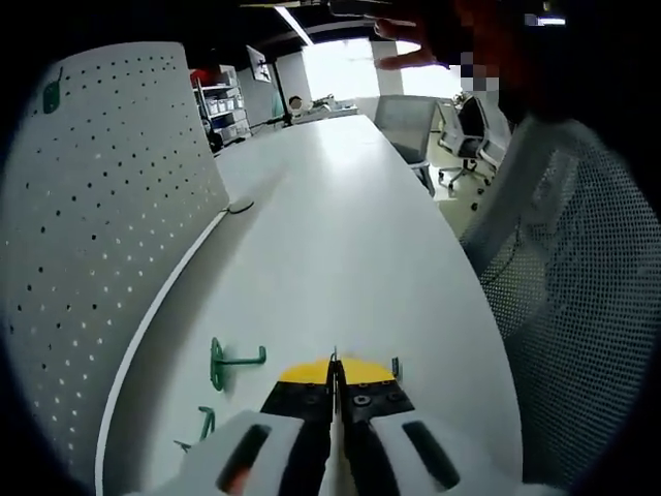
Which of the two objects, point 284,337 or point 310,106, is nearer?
point 284,337

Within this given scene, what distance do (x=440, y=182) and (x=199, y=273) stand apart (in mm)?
2499

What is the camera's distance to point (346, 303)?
183mm

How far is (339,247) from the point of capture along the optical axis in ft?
0.796

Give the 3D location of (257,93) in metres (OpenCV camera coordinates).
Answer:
(-1.881, -4.058, 4.103)

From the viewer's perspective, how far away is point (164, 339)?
174mm

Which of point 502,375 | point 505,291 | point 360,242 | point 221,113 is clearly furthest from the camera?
point 221,113

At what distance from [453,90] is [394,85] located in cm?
168.5

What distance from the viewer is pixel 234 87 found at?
125.12 inches

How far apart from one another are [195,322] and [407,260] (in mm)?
228

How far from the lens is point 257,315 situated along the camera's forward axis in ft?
0.614

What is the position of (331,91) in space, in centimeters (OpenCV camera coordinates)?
(-5.2, -408.6, 430.4)

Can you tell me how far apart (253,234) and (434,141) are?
465.5 centimetres

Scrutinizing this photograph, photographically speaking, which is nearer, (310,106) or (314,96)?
(310,106)

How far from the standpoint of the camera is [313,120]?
111.72 inches

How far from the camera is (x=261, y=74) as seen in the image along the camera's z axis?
1.391m

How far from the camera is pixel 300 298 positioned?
196 mm

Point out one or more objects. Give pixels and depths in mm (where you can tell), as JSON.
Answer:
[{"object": "board", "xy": [50, 95]}, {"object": "white bench", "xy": [342, 238], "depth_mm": 255}]
